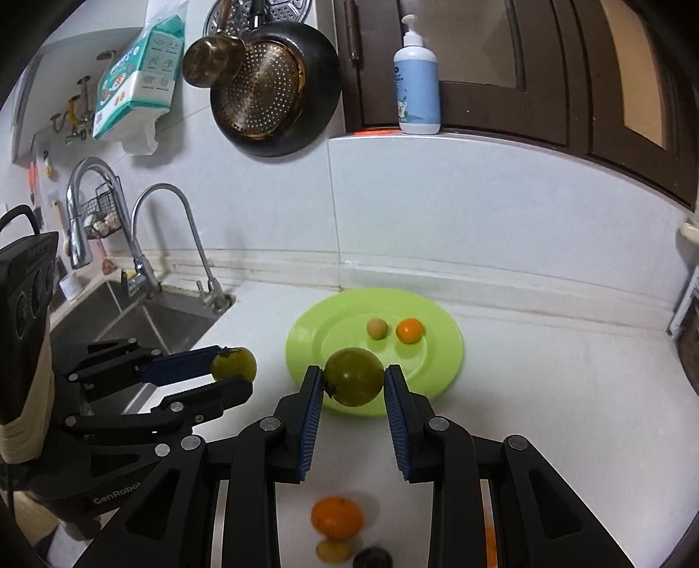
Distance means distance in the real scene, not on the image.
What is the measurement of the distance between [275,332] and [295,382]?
0.387 ft

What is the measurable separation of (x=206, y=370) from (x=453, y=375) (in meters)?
0.239

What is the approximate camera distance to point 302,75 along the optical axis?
244 millimetres

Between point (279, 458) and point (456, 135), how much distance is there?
0.392m

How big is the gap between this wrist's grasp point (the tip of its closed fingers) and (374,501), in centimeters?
15.1

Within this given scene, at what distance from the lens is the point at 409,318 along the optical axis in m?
0.371

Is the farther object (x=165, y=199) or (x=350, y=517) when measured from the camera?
(x=165, y=199)

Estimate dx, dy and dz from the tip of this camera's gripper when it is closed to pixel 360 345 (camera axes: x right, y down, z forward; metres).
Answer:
(0.008, 0.022, 0.213)

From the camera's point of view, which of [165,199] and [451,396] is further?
[165,199]

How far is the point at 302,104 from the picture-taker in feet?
0.890

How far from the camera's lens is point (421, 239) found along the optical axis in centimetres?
38.1

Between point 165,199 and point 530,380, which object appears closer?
point 530,380

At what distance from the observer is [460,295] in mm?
395

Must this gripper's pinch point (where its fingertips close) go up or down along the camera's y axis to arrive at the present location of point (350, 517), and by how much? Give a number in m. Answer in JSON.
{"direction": "down", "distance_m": 0.124}

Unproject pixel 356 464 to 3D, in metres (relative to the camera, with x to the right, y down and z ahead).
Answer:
(0.003, 0.153, 0.219)

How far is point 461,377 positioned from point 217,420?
289 mm

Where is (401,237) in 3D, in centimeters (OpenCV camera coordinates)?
(7.2, -9.4, 39.0)

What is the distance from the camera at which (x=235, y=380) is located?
13.3 centimetres

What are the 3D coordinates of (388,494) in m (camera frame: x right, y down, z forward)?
(0.031, 0.170, 0.191)

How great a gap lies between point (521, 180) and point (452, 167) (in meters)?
0.097

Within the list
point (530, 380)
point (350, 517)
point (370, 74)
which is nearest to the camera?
point (350, 517)

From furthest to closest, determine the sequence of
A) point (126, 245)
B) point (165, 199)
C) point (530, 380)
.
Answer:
point (126, 245), point (165, 199), point (530, 380)

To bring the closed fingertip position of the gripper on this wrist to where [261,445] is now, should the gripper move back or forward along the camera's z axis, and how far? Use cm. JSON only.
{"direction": "back", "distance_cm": 6.4}

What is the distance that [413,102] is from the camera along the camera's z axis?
27.4cm

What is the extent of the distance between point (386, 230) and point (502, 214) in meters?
0.172

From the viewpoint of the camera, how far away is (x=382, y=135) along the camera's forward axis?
1.021 feet

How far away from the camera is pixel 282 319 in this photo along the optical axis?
406mm
